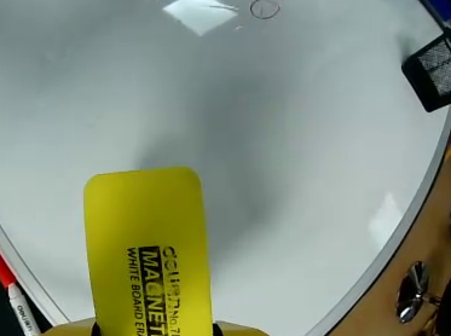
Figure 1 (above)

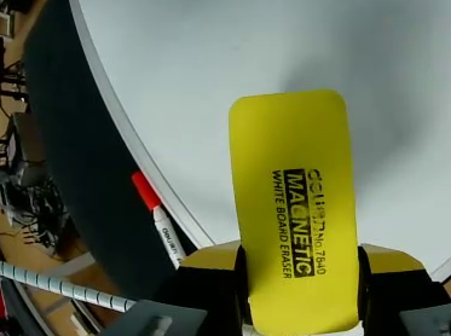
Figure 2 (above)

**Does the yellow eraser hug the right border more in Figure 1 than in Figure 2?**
no

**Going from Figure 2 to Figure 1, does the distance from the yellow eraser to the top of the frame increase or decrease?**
increase

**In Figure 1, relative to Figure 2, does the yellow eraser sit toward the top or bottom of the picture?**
bottom

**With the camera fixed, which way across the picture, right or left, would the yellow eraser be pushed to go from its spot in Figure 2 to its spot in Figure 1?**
left

